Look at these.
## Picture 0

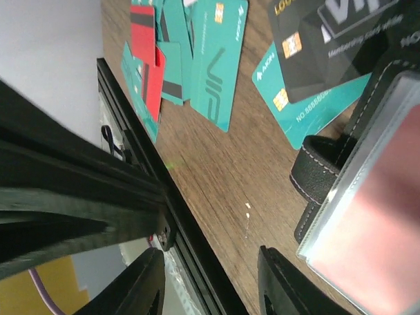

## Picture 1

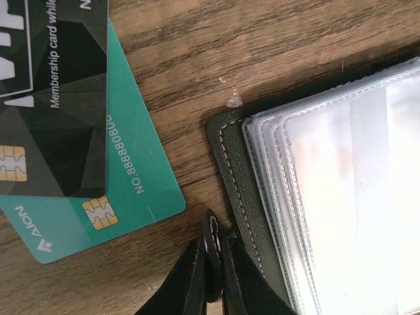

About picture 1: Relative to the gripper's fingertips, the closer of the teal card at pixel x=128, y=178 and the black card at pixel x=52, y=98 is the teal card.
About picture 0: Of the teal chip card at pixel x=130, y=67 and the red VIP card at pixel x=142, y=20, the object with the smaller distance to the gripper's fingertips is the red VIP card.
